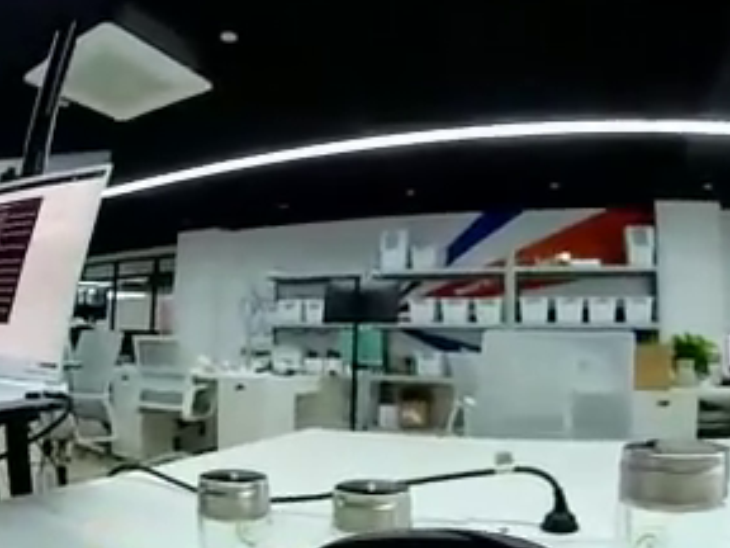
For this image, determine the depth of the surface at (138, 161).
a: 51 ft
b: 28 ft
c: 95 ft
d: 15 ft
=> d
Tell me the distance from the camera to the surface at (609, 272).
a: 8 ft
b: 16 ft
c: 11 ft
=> b
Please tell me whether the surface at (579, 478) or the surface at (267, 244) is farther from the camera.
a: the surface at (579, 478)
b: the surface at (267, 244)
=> b
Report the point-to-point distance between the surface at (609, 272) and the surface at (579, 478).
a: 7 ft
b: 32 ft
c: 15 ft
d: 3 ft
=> c
